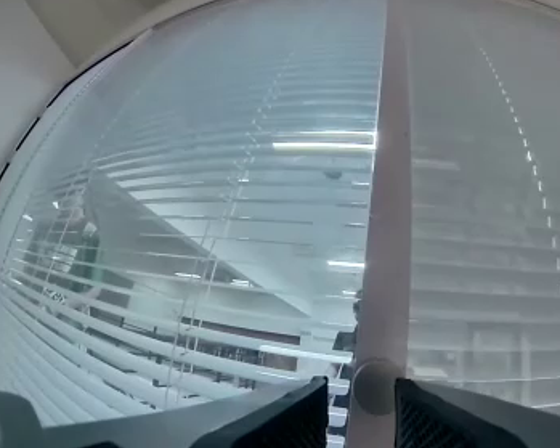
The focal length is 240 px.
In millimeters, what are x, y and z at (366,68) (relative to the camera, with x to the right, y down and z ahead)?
(101, -210, 282)

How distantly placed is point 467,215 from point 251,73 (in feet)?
1.190

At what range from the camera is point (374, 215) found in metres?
0.160

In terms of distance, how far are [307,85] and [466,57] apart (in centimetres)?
24.7

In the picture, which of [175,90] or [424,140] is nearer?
[424,140]

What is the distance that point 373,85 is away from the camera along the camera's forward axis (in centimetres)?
25.8

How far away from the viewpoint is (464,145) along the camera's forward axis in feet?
0.587

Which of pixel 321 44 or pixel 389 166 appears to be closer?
pixel 389 166

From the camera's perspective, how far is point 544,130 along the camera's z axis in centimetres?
16.1

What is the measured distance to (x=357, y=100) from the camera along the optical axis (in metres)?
0.251

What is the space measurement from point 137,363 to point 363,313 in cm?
20.4

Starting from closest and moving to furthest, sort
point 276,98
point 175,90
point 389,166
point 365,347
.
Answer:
point 365,347
point 389,166
point 276,98
point 175,90

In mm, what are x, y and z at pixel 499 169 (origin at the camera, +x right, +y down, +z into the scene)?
(190, -58, 158)

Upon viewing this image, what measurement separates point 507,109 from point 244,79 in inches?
14.02

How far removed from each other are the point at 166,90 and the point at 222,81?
141mm

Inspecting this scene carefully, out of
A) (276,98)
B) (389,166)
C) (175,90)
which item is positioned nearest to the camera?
(389,166)

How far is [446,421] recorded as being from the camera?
4.6cm

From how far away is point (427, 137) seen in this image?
19.6 centimetres

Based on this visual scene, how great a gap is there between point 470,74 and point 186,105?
407mm

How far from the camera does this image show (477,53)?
10.33 inches

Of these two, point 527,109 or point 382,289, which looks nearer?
point 382,289

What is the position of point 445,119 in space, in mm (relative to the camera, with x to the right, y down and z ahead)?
(159, -114, 201)

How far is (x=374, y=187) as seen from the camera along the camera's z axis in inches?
6.79
